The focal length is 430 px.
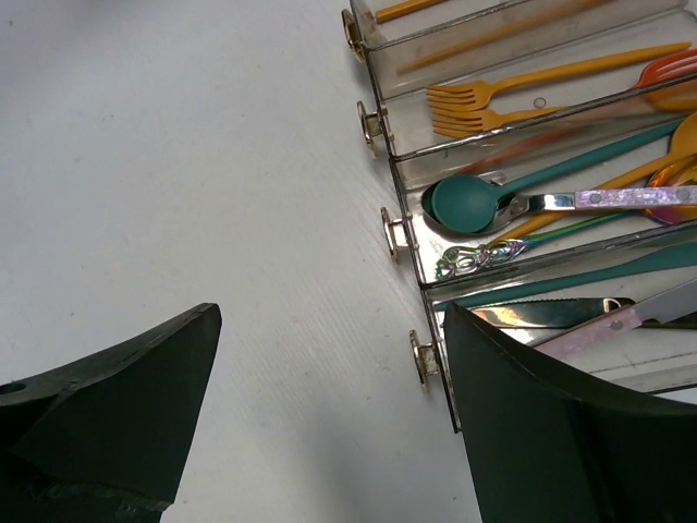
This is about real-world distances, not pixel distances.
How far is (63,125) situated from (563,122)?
441mm

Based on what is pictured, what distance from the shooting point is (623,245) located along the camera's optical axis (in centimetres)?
26.9

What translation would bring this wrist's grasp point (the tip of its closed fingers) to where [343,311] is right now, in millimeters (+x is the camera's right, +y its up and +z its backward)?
(2, -15, -162)

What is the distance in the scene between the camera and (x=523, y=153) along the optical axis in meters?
0.297

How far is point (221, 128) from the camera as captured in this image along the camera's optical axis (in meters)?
0.365

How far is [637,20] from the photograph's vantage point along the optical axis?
0.299 metres

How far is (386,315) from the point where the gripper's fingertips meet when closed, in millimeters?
159

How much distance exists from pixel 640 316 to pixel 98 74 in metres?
0.492

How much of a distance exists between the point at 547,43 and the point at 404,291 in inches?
8.29

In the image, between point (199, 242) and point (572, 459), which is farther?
point (199, 242)

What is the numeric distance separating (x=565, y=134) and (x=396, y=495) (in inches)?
10.61

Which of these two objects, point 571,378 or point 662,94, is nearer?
point 571,378

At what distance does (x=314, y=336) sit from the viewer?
31.3 cm

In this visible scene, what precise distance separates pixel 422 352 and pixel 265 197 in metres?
0.176

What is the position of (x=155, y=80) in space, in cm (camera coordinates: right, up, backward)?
(-18.0, 17.4, -39.2)

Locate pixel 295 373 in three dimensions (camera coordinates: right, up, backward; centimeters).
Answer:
(-3.9, -7.7, -31.1)

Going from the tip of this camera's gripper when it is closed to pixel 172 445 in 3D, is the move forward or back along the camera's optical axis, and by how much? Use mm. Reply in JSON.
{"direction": "back", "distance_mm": 38}

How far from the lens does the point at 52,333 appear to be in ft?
1.204

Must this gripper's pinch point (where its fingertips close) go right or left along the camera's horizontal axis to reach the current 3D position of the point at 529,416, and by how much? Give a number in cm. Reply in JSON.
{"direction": "right", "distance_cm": 4.1}

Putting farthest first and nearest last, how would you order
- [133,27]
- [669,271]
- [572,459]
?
[133,27] → [669,271] → [572,459]

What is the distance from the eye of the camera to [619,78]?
0.965 feet

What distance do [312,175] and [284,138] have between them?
0.042 m

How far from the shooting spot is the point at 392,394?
0.961ft

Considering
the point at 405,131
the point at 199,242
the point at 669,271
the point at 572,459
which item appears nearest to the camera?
the point at 572,459

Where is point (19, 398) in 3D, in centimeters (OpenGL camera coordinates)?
(-5.3, -2.1, -6.8)

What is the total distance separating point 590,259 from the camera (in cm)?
27.7
